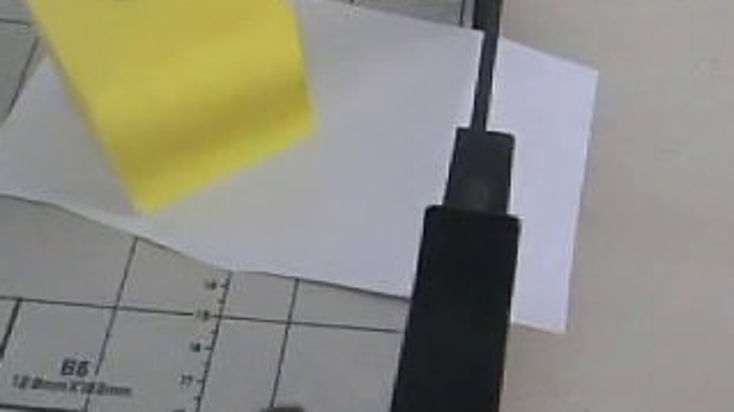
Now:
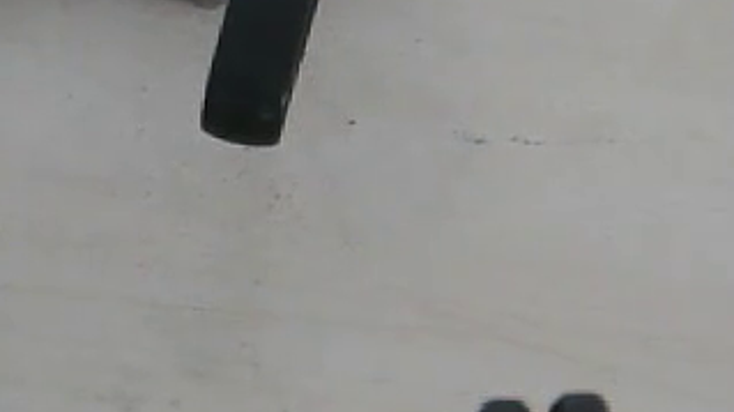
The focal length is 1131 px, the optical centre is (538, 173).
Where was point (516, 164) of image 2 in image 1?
out of view
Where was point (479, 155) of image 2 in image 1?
out of view
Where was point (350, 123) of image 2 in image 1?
out of view
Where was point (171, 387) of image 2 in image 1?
out of view
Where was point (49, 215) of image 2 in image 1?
out of view
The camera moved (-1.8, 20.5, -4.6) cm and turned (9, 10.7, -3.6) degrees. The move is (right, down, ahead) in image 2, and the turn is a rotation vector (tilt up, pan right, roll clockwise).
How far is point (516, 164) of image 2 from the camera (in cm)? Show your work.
Same point in image 1: out of view, so can't triangulate
Depth by eye: about 33.5 cm
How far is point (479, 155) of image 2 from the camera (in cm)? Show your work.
Same point in image 1: out of view, so can't triangulate
Depth by eye: about 33.3 cm
